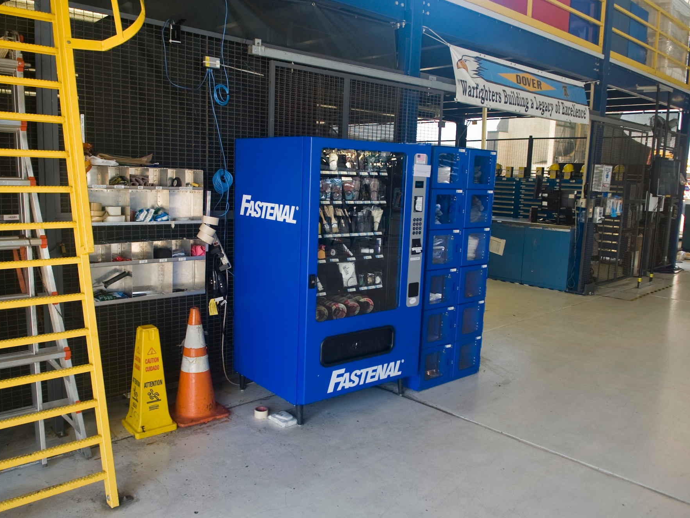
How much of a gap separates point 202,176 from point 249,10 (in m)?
1.42

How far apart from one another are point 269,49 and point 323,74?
1.94 feet

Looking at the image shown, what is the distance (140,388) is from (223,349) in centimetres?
98

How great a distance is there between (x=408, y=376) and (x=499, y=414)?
2.65 feet

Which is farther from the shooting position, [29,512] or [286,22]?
[286,22]

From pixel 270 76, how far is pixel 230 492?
3.10 m

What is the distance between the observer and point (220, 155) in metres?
4.34

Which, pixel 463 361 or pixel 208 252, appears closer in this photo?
pixel 208 252

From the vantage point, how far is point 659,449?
3.85m

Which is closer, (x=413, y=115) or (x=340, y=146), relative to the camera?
(x=340, y=146)

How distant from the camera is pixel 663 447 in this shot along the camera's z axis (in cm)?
387

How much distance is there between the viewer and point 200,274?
4298mm

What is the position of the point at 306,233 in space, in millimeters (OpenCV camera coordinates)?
(-264, -172, 3683)

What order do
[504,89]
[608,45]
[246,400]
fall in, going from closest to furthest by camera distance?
[246,400] < [504,89] < [608,45]

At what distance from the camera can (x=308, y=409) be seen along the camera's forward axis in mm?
4239

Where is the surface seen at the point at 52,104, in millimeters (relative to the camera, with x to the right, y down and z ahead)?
(-1876, -989, 3437)

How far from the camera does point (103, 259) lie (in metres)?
3.83

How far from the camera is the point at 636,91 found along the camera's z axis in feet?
31.6

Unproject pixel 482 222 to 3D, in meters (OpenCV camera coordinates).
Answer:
(1.27, -0.34, 5.12)

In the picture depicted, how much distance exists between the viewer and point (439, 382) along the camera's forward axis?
4.88 metres

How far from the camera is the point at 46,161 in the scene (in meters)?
3.44

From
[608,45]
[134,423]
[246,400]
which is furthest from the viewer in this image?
[608,45]

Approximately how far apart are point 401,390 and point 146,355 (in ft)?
6.93
